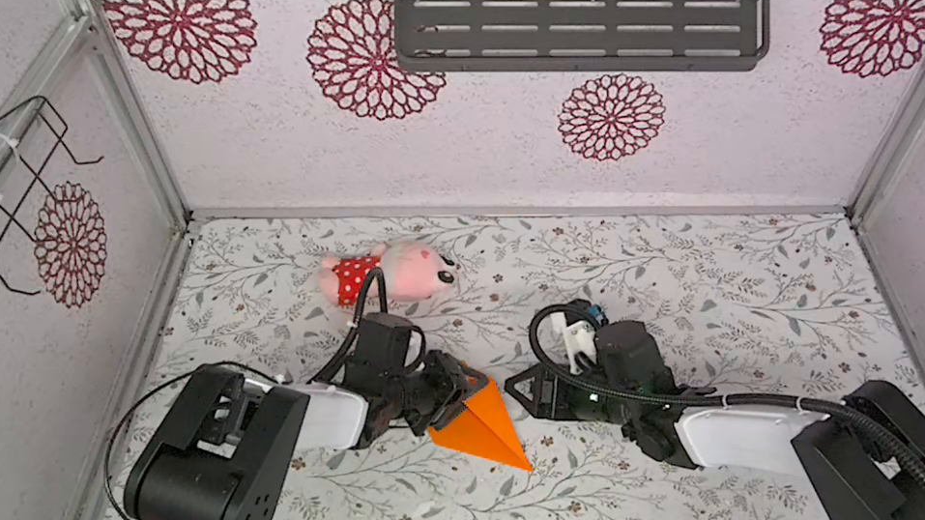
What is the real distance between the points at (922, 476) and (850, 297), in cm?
74.0
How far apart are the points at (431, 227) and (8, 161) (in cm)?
61.0
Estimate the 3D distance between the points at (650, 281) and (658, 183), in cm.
20.5
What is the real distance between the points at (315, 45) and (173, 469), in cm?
71.1
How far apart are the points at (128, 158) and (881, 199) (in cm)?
124.6
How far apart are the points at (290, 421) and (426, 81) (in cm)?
68.8
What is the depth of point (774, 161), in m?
1.221
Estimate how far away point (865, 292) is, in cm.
113.4
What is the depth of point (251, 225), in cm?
122.6
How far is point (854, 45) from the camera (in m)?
1.052
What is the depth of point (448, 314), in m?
1.107
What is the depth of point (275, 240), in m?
1.204
